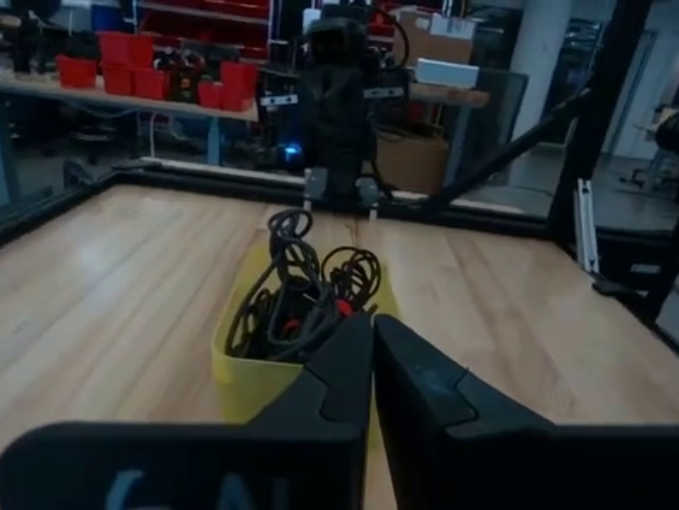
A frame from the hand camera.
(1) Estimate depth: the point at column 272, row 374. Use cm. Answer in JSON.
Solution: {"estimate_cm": 27.9}
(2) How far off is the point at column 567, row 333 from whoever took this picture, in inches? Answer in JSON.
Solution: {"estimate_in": 19.3}
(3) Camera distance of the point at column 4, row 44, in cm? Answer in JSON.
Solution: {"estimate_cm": 267.5}
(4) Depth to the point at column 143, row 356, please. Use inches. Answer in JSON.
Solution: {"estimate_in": 13.5}
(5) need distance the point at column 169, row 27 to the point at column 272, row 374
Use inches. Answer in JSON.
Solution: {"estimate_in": 172.7}
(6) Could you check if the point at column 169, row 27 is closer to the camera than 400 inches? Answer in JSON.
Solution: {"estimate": true}
